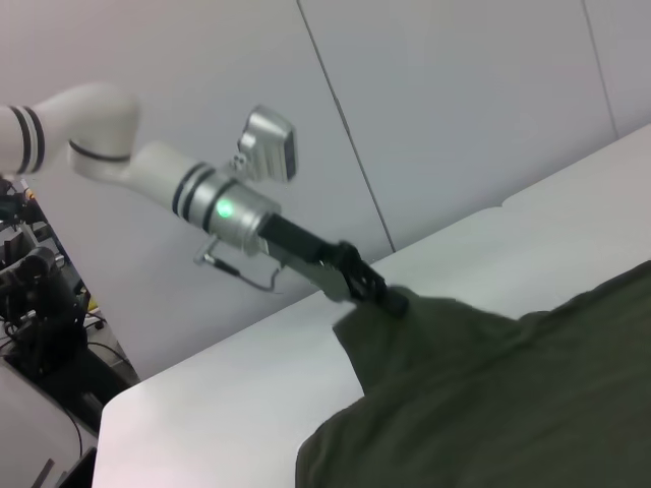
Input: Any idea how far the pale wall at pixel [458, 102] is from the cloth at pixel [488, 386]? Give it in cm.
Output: 50.5
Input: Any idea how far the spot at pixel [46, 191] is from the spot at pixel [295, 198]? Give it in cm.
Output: 31.6
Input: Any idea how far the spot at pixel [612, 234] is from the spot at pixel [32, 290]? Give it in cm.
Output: 143.6
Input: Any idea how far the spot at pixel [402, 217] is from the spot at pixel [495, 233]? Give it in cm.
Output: 15.5
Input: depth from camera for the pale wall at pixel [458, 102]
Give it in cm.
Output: 87.6
